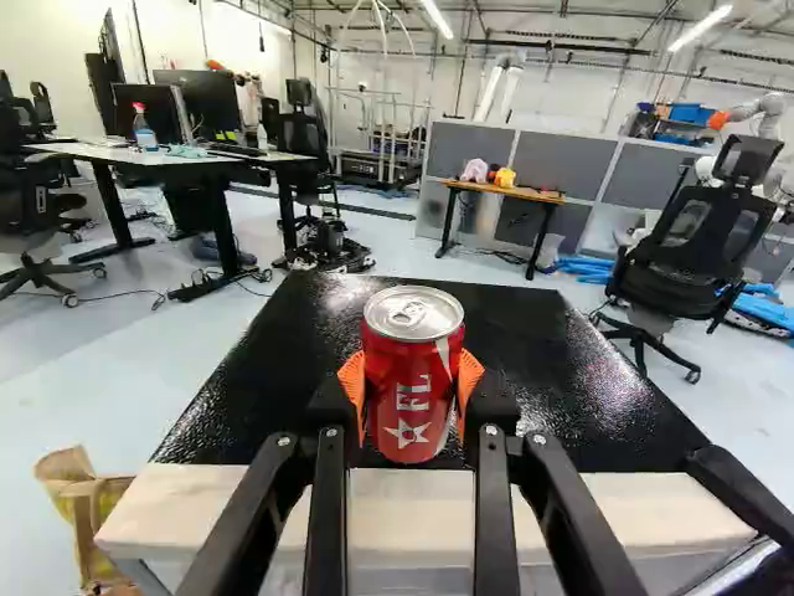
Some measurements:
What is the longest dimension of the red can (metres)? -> 0.12
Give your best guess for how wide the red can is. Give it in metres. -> 0.05
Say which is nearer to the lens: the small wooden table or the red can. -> red can
